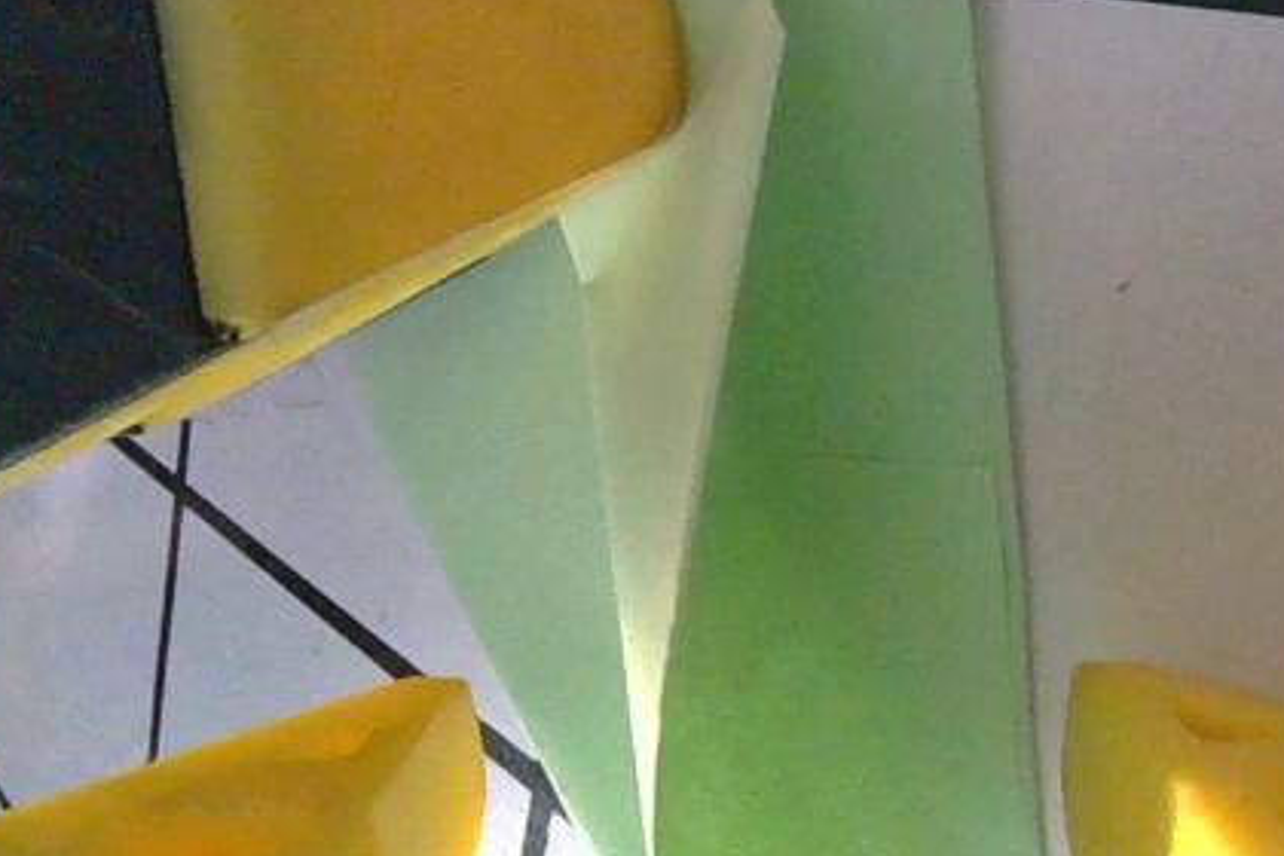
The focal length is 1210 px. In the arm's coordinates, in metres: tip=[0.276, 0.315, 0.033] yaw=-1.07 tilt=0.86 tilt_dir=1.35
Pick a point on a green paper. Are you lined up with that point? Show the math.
Green paper: pixel (833, 463)
Going straight down, the gripper lands at: (921, 679)
Gap right in the image ~ -0.009 m
Gap up in the image ~ 0.020 m
Image right, in the arm's axes = (cos(yaw), sin(yaw)) = (cos(-1.07), sin(-1.07)) = (0.480, -0.877)
Image up, in the arm's axes = (-sin(yaw), cos(yaw)) = (0.877, 0.480)
Move = gap right * image right + gap up * image up = -0.009 * (0.480, -0.877) + 0.020 * (0.877, 0.480) = (0.013, 0.017) m
Target = tip + move = (0.276, 0.315) + (0.013, 0.017) = (0.289, 0.332) m
Length of the move = sqrt(0.013**2 + 0.017**2) = 0.021 m
Lined up (within 0.02 m)? 0.021 >= 0.02, so no
